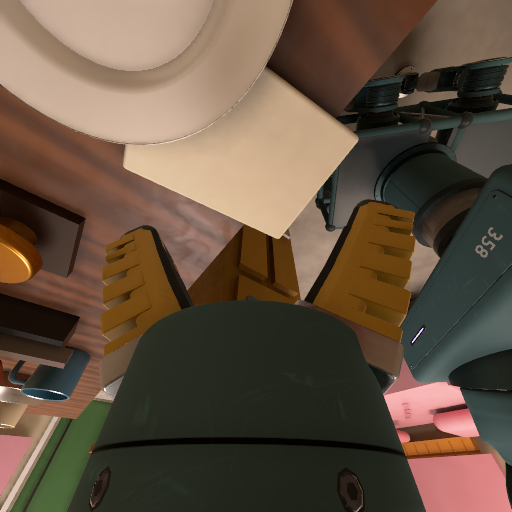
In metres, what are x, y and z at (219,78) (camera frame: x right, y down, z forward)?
(-0.024, -0.115, 0.140)

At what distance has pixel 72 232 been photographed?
0.26 meters

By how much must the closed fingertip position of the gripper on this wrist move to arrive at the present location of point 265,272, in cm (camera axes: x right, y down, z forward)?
(2.9, 5.7, 50.9)

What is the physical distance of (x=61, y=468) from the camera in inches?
60.53

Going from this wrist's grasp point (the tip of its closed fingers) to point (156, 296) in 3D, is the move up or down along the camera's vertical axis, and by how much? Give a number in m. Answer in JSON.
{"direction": "down", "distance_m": 0.023}

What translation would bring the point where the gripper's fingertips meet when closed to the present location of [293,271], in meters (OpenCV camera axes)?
(0.128, 0.061, 0.614)

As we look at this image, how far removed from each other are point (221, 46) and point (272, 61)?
5.2 cm

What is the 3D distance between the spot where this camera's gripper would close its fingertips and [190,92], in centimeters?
11.2

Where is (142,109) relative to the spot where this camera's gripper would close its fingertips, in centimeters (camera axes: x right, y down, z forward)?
(-7.6, -9.1, 2.8)

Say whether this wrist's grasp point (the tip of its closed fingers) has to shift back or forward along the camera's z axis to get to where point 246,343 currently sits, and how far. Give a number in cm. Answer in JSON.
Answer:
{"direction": "back", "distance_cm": 7.8}

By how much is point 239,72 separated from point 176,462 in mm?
182

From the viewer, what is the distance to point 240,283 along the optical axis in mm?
533

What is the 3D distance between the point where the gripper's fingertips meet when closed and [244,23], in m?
0.13

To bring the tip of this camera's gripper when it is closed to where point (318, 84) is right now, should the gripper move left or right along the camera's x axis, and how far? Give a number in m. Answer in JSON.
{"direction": "right", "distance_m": 0.052}

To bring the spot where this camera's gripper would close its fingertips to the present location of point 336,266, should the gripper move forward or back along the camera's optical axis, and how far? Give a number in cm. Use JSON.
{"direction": "back", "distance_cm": 4.3}

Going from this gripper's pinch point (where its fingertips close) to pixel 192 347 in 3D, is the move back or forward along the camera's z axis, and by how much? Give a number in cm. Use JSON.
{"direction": "back", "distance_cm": 7.7}

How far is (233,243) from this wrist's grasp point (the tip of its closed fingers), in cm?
53.7

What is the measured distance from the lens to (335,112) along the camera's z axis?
18.8cm

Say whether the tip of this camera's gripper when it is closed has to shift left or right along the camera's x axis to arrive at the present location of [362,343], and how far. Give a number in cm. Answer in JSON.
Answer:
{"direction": "right", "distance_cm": 2.6}

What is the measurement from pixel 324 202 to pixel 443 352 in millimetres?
611
